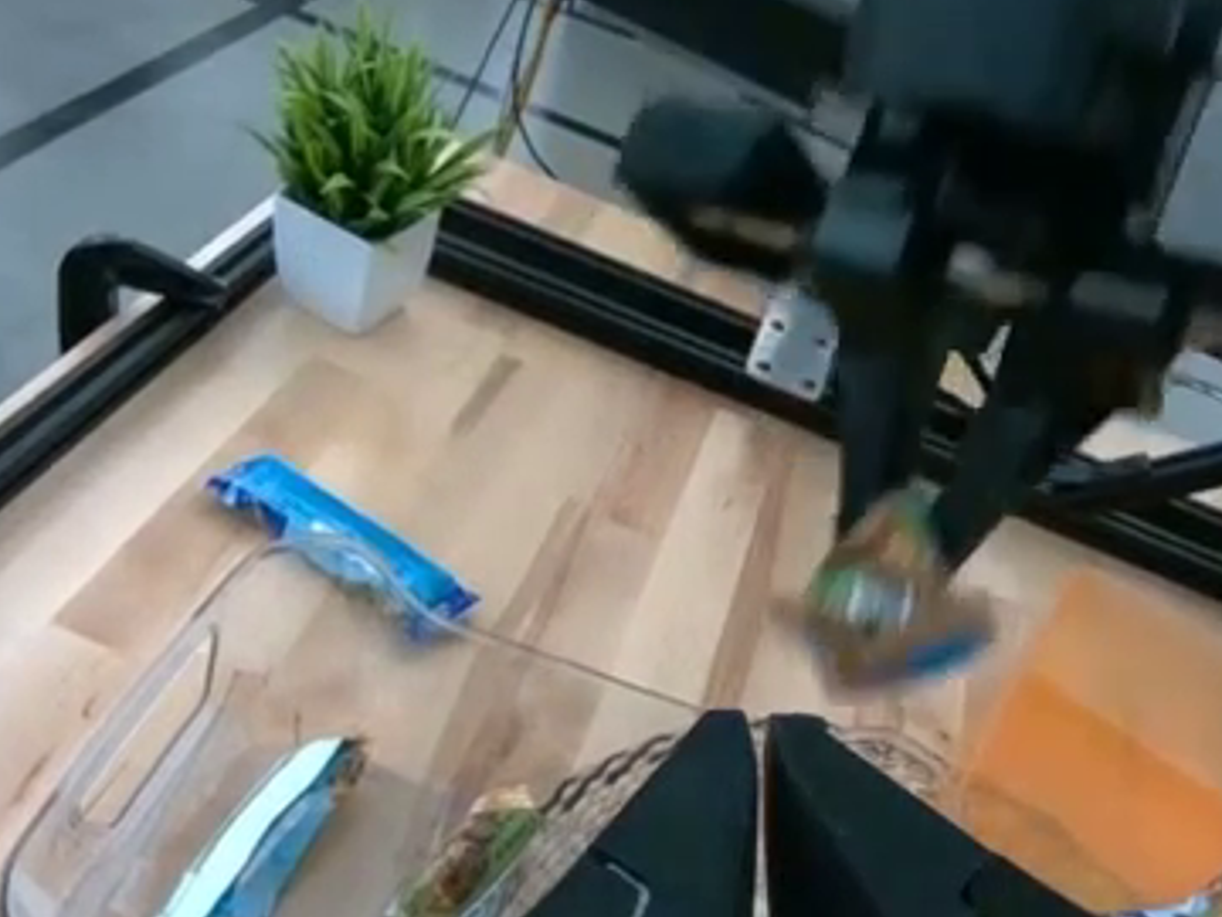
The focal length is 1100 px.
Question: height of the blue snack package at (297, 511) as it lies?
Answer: 1.8 cm

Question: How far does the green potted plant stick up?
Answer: 14.0 cm

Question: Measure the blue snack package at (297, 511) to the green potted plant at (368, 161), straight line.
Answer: 18.6 cm

